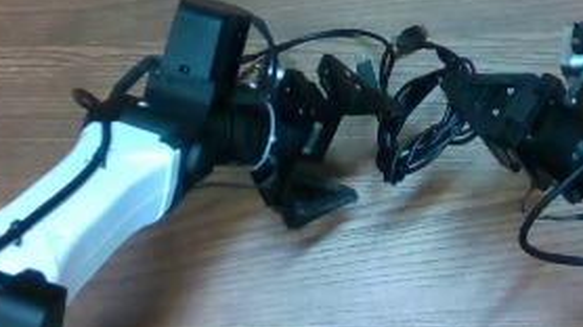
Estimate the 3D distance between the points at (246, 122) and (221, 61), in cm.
5.7
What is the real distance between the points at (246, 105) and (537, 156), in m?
0.226
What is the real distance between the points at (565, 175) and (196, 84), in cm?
27.9
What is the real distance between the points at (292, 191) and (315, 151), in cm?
7.2
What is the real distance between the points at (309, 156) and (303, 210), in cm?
6.2
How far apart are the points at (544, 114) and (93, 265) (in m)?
0.349
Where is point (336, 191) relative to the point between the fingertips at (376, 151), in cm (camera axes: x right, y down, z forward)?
-3.5, 3.6, 1.1
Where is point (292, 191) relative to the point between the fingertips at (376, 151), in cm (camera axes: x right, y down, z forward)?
-7.2, 3.2, -1.6
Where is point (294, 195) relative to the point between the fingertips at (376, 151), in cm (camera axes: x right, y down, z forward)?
-7.0, 3.5, -2.1
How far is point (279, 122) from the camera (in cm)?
75.5
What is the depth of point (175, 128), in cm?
63.2
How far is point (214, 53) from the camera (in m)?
0.691
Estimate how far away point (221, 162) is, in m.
0.742
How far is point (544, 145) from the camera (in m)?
0.714
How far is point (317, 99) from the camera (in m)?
0.753
